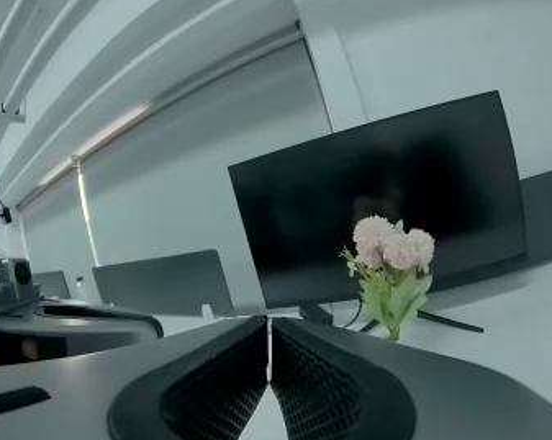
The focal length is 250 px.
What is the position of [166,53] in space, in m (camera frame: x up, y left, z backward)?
(0.679, 0.453, -0.827)

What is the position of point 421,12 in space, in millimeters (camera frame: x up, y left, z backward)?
(604, -443, -523)

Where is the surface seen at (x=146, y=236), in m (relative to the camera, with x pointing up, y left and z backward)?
(-0.096, 0.676, -1.211)

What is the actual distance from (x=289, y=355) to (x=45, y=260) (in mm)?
2763

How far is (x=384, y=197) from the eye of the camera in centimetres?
46.3

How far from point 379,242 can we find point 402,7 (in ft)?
2.42

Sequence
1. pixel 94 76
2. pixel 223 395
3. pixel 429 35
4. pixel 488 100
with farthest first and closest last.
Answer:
pixel 94 76 > pixel 429 35 > pixel 488 100 > pixel 223 395

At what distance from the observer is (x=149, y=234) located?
1.20m

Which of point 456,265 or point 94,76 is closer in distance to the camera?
point 456,265

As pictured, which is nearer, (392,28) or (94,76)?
(392,28)

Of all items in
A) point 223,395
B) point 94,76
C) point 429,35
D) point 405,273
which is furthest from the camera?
point 94,76

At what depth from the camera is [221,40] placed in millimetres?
807

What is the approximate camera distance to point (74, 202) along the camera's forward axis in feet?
4.79

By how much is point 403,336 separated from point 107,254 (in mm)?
1594

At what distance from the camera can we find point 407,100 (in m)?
0.59

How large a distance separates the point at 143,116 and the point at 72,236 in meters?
1.13

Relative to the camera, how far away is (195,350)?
0.255 feet

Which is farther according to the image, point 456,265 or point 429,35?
point 429,35

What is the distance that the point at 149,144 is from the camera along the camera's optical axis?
112.7 cm

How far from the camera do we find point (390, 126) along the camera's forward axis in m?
0.43

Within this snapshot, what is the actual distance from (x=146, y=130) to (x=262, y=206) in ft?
3.16

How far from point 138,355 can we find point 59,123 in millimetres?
1765

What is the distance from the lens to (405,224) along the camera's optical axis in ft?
1.52
